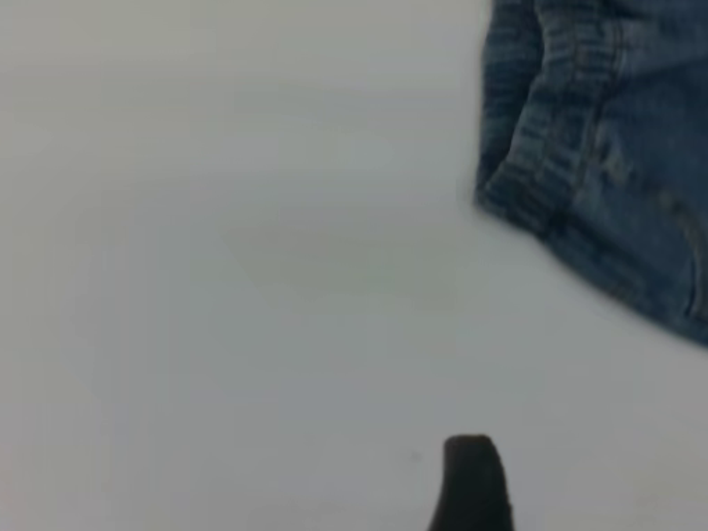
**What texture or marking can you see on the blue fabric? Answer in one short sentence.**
The blue fabric has a gathered, ribbed band and visible stitched seams.

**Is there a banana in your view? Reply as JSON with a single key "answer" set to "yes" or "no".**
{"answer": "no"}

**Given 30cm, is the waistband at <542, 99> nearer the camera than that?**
No.

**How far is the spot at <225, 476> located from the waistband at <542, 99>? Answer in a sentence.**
From the spot at <225, 476> to the waistband at <542, 99> it is 25.6cm.

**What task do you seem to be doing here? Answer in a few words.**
Handling or folding a garment

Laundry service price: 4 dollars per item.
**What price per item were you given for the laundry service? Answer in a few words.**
4 dollars per item

